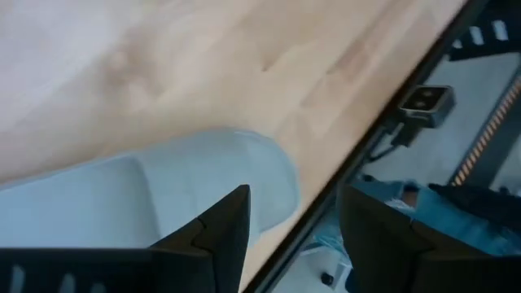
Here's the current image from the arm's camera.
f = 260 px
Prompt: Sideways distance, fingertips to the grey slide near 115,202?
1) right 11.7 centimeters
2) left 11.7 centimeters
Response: 2

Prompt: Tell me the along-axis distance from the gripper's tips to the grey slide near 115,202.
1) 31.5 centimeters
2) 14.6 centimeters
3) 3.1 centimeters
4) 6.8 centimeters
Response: 4

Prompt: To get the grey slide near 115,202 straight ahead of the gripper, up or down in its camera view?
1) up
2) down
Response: 2

